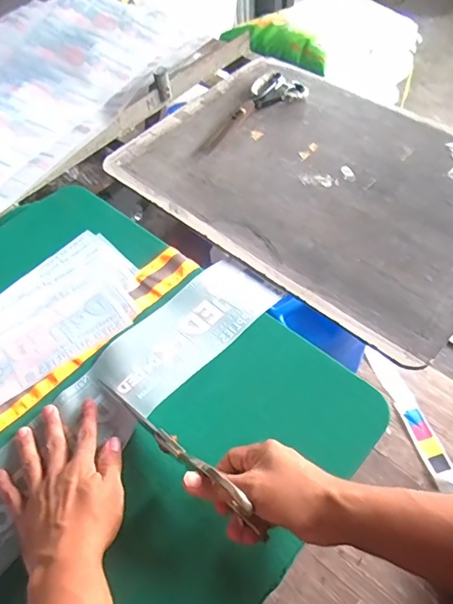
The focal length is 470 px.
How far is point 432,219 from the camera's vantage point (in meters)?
0.628

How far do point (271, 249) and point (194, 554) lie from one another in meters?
0.365

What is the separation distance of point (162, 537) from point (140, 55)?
81.2 centimetres

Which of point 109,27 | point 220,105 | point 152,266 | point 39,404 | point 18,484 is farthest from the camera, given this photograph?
point 109,27

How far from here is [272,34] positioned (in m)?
1.378

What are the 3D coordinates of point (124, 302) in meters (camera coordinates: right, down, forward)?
(-0.125, 0.000, 0.572)

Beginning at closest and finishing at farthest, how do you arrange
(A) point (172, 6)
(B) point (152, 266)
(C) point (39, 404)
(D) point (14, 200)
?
(C) point (39, 404) → (B) point (152, 266) → (D) point (14, 200) → (A) point (172, 6)

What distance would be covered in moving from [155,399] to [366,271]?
0.299 m

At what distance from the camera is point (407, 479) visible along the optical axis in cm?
120.8

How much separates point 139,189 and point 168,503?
0.445 m

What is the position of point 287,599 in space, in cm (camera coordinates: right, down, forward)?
(14.0, 68.5, 108.2)

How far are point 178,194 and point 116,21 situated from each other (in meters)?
0.464

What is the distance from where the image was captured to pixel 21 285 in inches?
23.76

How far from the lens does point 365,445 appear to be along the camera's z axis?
1.547 feet

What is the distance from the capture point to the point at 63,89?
0.839 m

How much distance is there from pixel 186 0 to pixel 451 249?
5.270 feet

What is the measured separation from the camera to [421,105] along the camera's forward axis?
256.9 cm

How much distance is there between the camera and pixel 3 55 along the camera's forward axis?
0.883 m

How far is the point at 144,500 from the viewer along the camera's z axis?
1.439 feet

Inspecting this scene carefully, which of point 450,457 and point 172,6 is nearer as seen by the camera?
point 450,457

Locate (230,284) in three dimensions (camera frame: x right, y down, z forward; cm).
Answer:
(0.5, -2.2, 58.8)

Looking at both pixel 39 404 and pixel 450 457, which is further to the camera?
pixel 450 457

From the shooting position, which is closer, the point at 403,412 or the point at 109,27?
the point at 109,27
